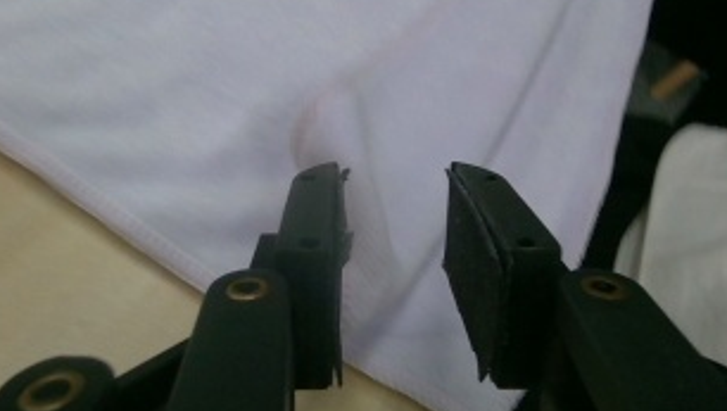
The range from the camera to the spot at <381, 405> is 5.9 inches.
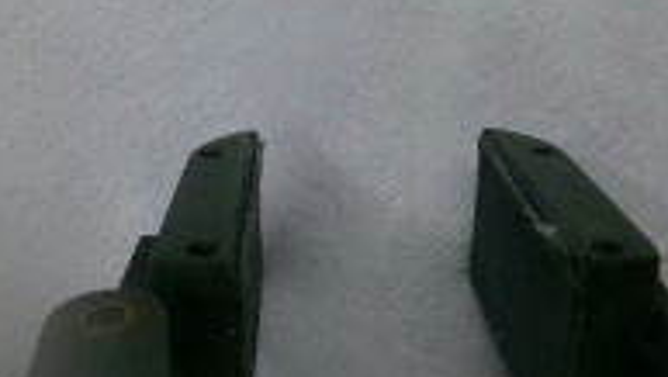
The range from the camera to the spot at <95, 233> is 4.9 inches.
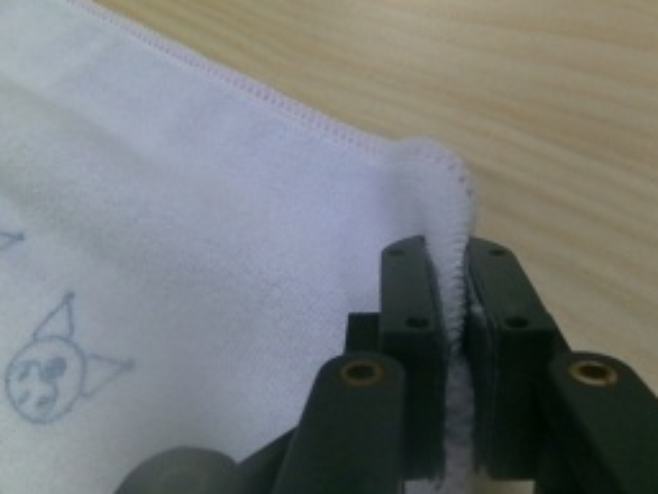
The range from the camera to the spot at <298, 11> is 7.3 inches.
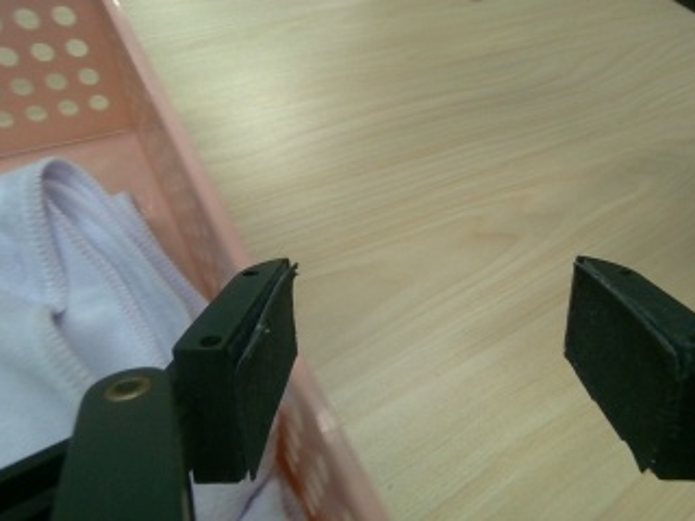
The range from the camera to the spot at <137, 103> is 9.1 inches.
